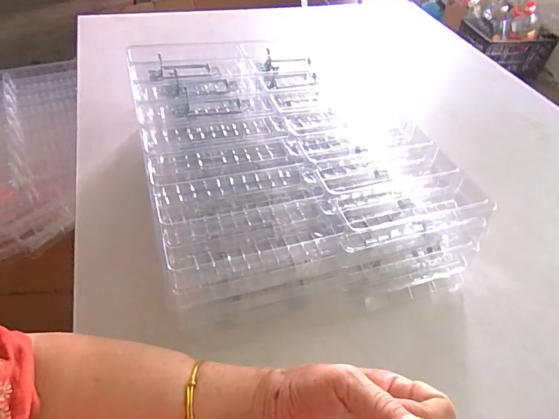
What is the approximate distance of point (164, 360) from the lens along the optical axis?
13.26 inches

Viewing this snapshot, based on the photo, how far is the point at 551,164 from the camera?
661mm

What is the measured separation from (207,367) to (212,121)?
12.14 inches

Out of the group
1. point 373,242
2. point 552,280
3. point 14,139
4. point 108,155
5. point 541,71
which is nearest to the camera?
point 373,242

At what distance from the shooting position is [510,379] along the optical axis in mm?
415

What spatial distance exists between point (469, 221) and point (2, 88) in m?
0.97

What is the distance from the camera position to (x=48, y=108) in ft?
2.92

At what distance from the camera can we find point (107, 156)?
23.73 inches

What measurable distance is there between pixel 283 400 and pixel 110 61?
2.532ft

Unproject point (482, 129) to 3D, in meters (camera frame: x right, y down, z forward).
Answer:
(0.382, -0.150, 0.751)

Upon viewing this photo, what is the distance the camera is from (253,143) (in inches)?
19.06

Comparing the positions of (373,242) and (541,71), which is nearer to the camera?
(373,242)

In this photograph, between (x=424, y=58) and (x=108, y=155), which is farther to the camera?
(x=424, y=58)

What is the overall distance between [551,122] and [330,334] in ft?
2.06

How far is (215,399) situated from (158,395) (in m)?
0.04

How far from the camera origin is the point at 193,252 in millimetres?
381

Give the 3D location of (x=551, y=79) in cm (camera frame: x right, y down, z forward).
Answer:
(150.3, -71.9, 219.9)

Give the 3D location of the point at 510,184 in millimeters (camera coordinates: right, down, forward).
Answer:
(359, -38, 618)

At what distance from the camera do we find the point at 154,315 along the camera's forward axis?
0.45 m

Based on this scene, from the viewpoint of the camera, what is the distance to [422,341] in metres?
0.43

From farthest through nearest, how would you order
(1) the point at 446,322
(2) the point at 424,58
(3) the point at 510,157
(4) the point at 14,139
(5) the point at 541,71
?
(5) the point at 541,71 > (2) the point at 424,58 > (4) the point at 14,139 > (3) the point at 510,157 > (1) the point at 446,322

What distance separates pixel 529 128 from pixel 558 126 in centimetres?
5.5

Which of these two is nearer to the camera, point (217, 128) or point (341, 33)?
point (217, 128)
